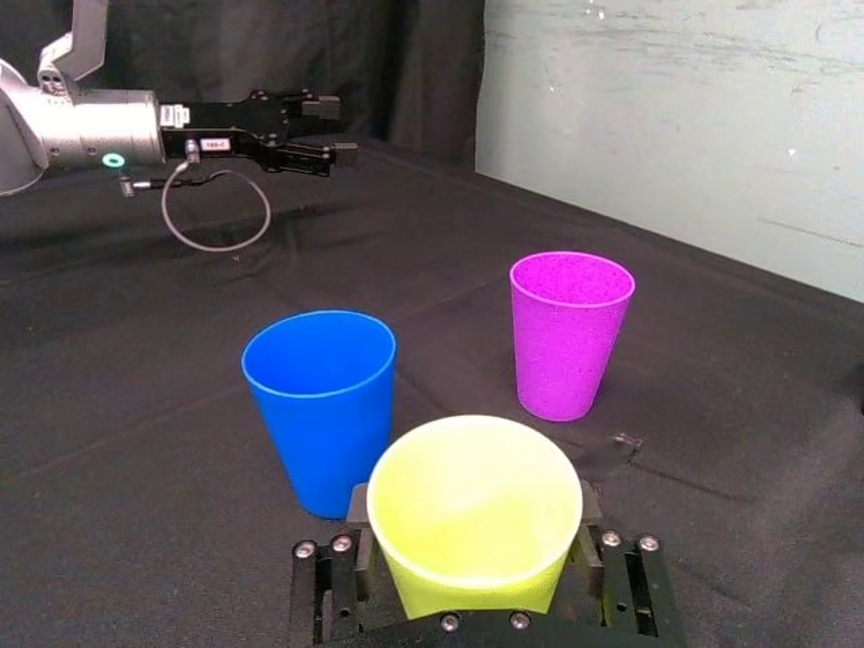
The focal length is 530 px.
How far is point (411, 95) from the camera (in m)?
0.953
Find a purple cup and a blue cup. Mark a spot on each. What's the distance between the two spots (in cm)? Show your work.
Purple cup: at (571, 334), depth ~ 25.9 cm
Blue cup: at (319, 367), depth ~ 25.9 cm
Difference across the image ~ 12.4 cm
Depth difference = 25.9 - 25.9 = 0.0 cm
Distance = sqrt(difference across the image**2 + depth difference**2) = sqrt(12.4**2 + 0.0**2) = 12.4 cm
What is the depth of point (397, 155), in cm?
79.1
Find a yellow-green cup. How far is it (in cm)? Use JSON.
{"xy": [475, 498], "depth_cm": 18.2}
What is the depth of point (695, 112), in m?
0.715
